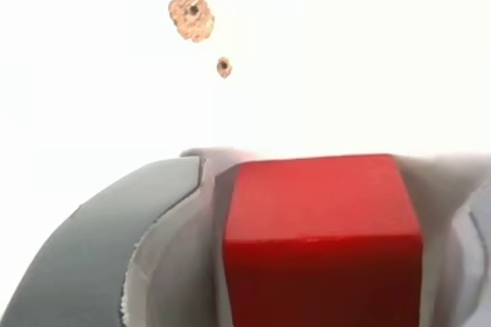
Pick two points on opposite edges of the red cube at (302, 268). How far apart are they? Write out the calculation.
Real size ≈ 3.9 cm
Opposite edges: (223, 274), (421, 260)
Size in pixels = √((421 - 223)² + (274 - 260)²) = 198 px
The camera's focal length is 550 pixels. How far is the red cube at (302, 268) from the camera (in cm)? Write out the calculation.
Depth = focal length × real size / size in pixels = 550 × 3.9 / 198 = 10.8 cm
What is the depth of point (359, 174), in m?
0.126
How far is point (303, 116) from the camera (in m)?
0.131
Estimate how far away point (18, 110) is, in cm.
14.2
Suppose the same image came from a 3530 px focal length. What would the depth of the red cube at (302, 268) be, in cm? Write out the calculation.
Depth = focal length × real size / size in pixels = 3530 × 3.9 / 198 = 69.5 cm
